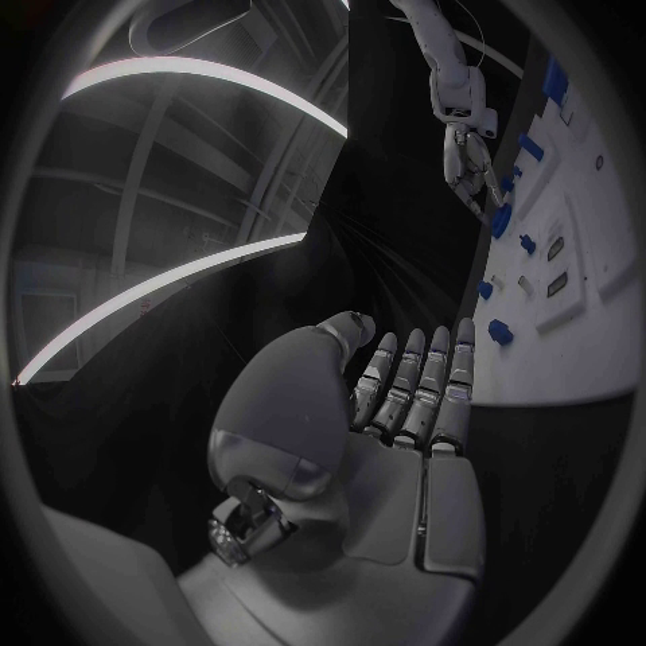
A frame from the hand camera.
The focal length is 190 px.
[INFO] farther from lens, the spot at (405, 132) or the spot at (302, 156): The spot at (302, 156)
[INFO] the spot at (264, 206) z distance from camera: 2.43 m
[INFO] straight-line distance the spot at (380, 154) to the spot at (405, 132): 0.28 m
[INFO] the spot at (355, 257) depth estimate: 1.38 m
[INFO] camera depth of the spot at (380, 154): 1.29 m
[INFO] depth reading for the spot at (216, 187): 1.76 m
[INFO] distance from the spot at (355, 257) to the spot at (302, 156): 2.07 m
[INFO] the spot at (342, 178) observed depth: 1.44 m
